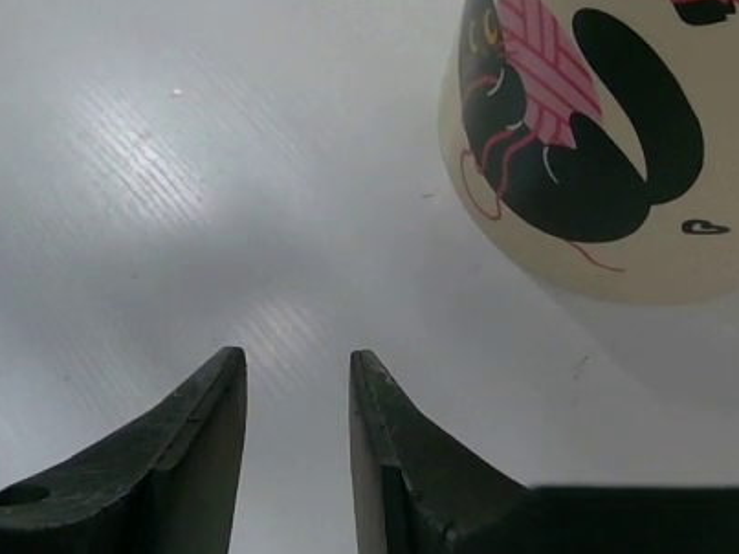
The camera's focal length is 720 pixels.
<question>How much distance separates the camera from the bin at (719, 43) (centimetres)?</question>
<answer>Roughly 19 cm.</answer>
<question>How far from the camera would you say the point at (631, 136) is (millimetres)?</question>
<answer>238 mm from the camera.</answer>
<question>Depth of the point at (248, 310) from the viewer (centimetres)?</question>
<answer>Roughly 37 cm from the viewpoint.</answer>
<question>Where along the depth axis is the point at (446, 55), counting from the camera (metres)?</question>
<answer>I'd say 0.41 m.</answer>
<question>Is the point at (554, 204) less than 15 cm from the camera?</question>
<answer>no</answer>
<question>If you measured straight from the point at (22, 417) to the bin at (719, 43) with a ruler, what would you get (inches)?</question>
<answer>I get 13 in.</answer>
